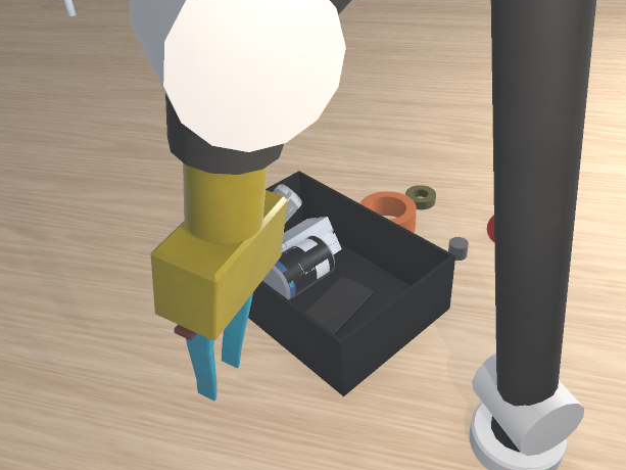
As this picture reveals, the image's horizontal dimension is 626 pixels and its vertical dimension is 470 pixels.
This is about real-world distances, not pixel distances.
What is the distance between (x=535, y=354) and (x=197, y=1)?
21.59 inches

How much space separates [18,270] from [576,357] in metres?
1.038

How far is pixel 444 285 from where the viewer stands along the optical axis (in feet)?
3.305

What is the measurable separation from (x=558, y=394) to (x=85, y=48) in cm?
198.4

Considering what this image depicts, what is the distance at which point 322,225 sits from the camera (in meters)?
1.124

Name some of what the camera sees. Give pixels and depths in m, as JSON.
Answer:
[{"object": "cylinder", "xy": [459, 247], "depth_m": 1.141}, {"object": "can", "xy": [300, 267], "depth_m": 1.008}]

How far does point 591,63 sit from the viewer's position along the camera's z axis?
1.795 meters

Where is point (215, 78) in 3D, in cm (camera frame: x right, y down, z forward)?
(-4.7, -7.6, 29.6)

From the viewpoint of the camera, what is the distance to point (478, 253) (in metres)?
1.170

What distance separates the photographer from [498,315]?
2.199ft

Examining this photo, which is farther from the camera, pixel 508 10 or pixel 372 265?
pixel 372 265

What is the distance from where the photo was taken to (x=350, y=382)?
3.042 ft

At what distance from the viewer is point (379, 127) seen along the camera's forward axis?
1.579 m

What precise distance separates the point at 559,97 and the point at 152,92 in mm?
1557

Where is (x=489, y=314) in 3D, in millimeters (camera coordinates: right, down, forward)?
(301, 135, 1046)

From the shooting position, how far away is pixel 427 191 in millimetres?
1308

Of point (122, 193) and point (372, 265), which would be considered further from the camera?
point (122, 193)
